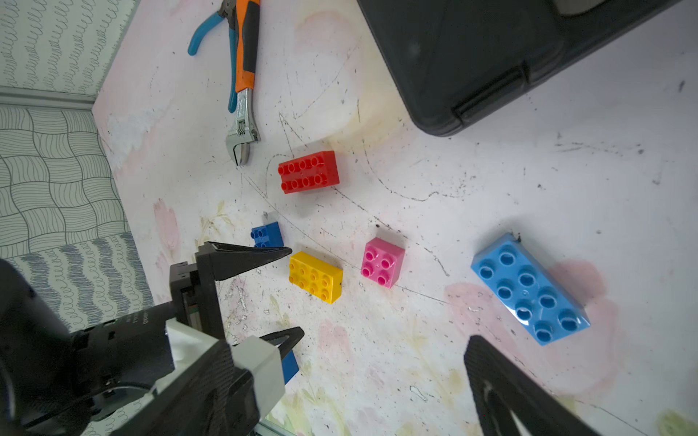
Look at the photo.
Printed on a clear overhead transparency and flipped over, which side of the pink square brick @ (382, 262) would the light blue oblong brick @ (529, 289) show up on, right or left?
left
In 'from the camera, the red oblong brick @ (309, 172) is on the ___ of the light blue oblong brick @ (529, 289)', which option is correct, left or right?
left
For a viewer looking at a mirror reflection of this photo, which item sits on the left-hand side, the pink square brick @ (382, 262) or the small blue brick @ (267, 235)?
the pink square brick
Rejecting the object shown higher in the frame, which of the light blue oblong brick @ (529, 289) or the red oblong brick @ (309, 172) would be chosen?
the light blue oblong brick
